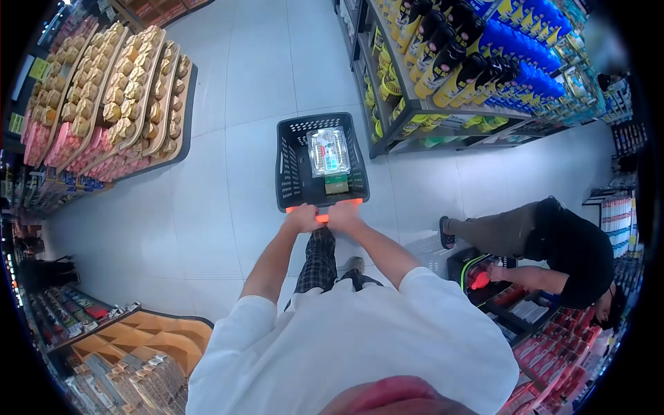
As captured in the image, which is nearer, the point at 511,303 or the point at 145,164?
the point at 511,303

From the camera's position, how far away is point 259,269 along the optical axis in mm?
402

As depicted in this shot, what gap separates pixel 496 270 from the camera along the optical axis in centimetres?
75.2

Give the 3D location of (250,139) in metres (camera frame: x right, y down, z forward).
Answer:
(-0.564, -0.419, 1.500)

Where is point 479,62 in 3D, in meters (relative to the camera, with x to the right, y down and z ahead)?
(0.413, -0.357, 0.380)

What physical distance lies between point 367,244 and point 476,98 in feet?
2.231

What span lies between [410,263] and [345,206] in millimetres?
264

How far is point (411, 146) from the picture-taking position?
53.32 inches

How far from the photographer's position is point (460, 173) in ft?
4.747

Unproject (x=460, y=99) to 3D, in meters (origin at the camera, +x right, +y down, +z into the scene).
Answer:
(0.474, -0.338, 0.589)

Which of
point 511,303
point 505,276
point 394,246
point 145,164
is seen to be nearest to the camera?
point 394,246

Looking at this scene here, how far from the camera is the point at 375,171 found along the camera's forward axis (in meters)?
1.482

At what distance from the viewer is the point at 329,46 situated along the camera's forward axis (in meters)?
1.497

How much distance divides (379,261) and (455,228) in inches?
49.07

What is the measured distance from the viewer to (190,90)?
1484 millimetres

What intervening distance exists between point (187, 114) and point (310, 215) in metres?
1.595

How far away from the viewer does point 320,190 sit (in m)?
1.371

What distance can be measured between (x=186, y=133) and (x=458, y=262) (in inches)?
94.58

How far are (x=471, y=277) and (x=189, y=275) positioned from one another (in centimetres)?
221.5

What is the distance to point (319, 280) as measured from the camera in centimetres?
75.1

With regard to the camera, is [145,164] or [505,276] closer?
[505,276]

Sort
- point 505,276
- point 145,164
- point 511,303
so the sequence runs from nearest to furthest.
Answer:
point 505,276 < point 511,303 < point 145,164
